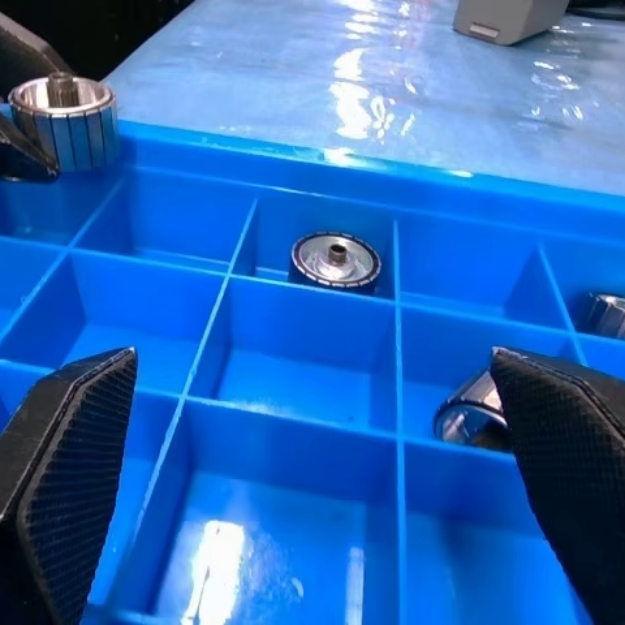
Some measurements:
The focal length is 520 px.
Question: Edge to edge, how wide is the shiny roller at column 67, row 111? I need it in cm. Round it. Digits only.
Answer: 3

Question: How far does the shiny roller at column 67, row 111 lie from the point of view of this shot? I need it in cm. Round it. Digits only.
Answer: 16

